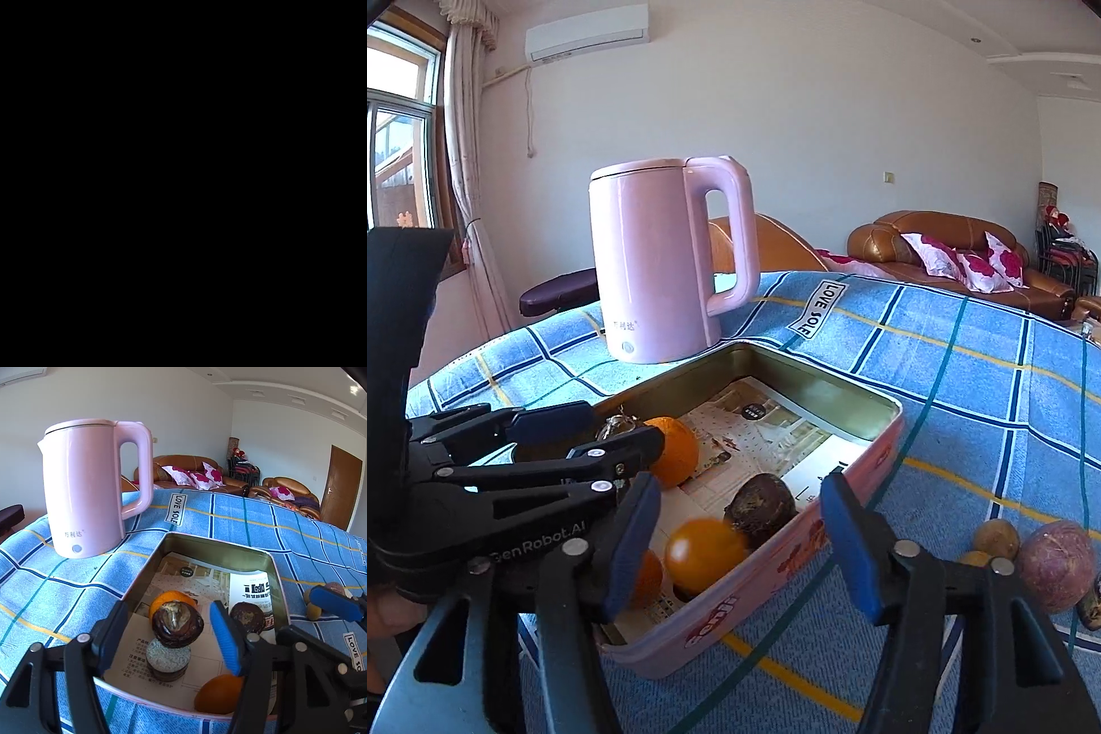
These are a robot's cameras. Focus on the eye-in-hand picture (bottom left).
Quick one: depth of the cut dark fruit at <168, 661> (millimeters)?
The cut dark fruit at <168, 661> lies at roughly 105 mm from the camera.

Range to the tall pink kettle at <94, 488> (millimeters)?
The camera is separated from the tall pink kettle at <94, 488> by 215 mm.

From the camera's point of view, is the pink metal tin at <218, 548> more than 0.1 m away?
Yes

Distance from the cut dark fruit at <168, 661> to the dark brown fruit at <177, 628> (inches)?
The direct distance between the dark brown fruit at <177, 628> and the cut dark fruit at <168, 661> works out to 1.1 in.

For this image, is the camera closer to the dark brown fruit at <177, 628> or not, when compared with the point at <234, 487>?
Yes

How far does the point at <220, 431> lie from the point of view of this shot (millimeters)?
Looking through the camera, the point at <220, 431> is about 3307 mm away.

